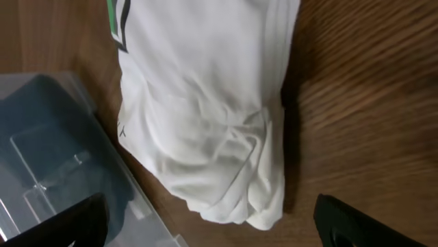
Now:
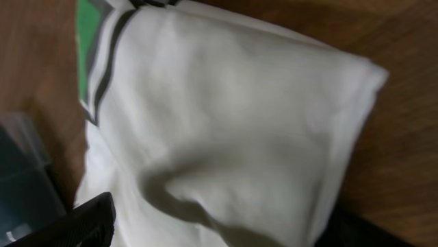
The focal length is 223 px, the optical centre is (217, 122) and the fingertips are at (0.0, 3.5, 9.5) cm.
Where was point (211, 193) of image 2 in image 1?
[200, 66]
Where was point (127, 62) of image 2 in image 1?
out of view
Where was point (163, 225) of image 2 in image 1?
[177, 109]
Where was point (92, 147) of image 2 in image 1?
[123, 72]
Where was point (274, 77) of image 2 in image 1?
out of view
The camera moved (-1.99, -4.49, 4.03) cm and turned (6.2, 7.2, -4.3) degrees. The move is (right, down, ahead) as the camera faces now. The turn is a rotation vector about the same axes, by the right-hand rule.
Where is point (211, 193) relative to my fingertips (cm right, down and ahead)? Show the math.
In image 1: (200, 66)
Lens distortion: small
With the camera's turn undone = (200, 66) rotated by (-6.2, -7.2, 4.3) degrees = (175, 88)
Parallax in y = 88 - 193 = -105 px
Pixels from centre = 88 - 122 = -34 px
Depth = (focal length * move down - pixels from centre * move ahead) / parallax = (223 * (-4.49) - (-34) * 4.03) / (-105) = (-1001.27 - (-137.02)) / (-105) = -864.25 / (-105) = 8.2 cm
Right of the camera = (x - centre x) * depth / focal length = (211 - 217) * 8.2 / 223 = -0.2 cm
Down from the camera = (y - centre y) * depth / focal length = (193 - 122) * 8.2 / 223 = 2.6 cm
From the fingertips = (right, down, depth) - fingertips = (-0.2, 2.6, 8.2) - (0.0, 3.5, 9.5) = (-0.2, -0.9, -1.3) cm
Between the fingers? maybe
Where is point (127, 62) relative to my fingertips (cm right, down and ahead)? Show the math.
In image 1: out of view, so can't triangulate
Depth ~ 9.4 cm
Right of the camera = (x - centre x) * depth / focal length = (127 - 217) * 9.4 / 223 = -3.8 cm
Down from the camera = (y - centre y) * depth / focal length = (62 - 122) * 9.4 / 223 = -2.5 cm
From the fingertips = (right, down, depth) - fingertips = (-3.8, -2.5, 9.4) - (0.0, 3.5, 9.5) = (-3.8, -6.0, -0.1) cm
Between the fingers? no
